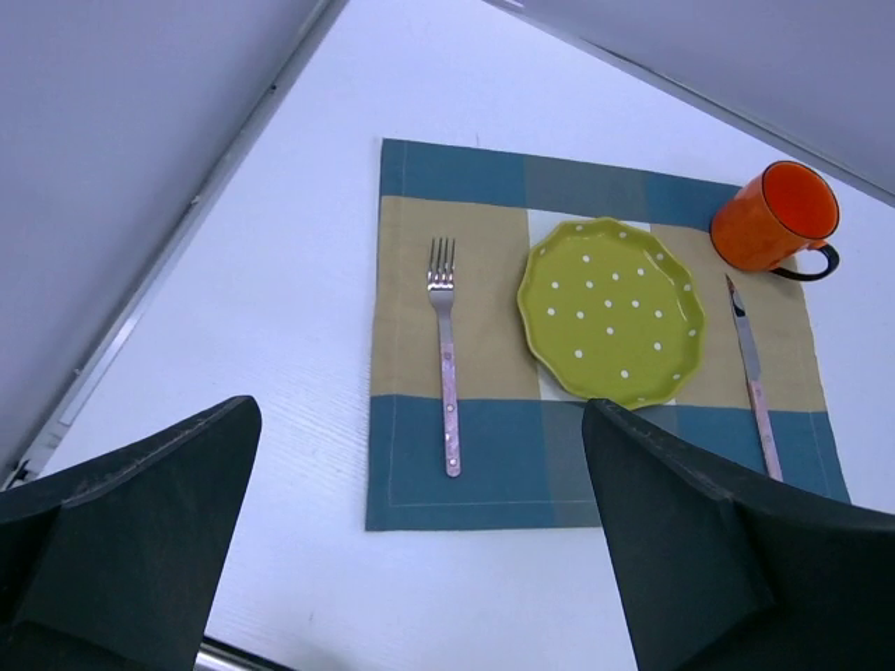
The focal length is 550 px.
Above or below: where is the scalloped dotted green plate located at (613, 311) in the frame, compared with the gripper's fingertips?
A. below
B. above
B
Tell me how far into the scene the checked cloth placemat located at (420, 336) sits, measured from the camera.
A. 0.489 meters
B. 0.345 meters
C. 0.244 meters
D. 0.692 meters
A
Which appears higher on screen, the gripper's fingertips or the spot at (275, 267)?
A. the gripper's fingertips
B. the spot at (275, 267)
B
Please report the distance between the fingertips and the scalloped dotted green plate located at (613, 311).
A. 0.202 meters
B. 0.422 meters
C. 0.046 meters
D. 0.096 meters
B
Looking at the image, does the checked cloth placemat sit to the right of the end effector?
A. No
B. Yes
A
